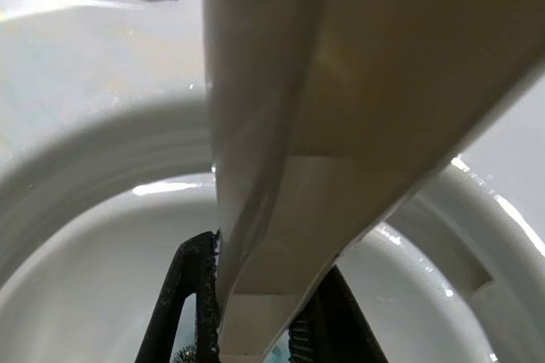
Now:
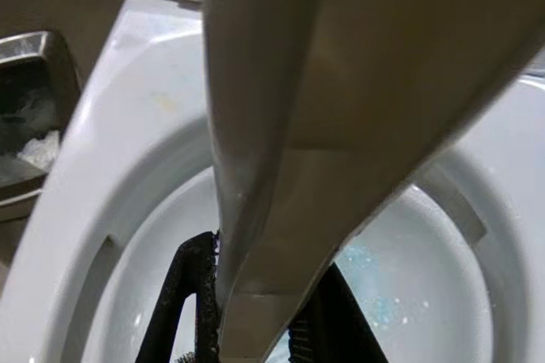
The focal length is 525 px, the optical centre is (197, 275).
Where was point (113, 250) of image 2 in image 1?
out of view
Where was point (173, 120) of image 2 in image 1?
out of view
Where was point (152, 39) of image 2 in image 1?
out of view
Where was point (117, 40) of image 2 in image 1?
out of view
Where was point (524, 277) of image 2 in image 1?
out of view
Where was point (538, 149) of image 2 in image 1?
out of view
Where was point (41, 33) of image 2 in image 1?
out of view
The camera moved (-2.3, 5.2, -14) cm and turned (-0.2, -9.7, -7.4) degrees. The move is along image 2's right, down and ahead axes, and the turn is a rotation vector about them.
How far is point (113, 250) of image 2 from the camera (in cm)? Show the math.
Same point in image 1: out of view, so can't triangulate
Depth ~ 40.2 cm
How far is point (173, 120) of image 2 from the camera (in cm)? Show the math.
Same point in image 1: out of view, so can't triangulate
Depth ~ 37.7 cm
